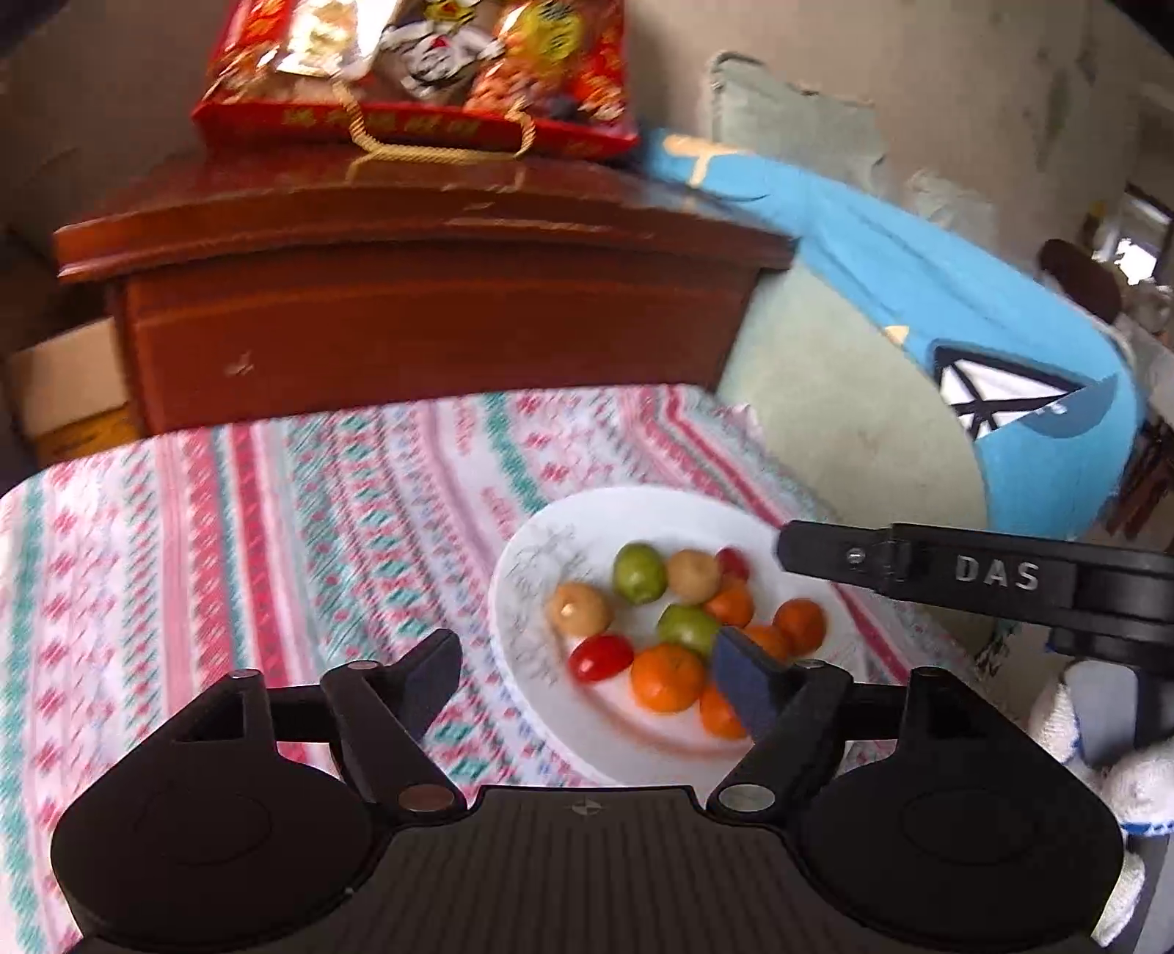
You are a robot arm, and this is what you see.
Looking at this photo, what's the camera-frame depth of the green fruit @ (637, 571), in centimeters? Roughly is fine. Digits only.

27

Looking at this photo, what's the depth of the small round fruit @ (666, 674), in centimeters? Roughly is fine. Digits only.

22

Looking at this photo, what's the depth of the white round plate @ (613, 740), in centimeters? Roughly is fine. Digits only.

21

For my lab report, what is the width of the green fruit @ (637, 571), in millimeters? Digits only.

27

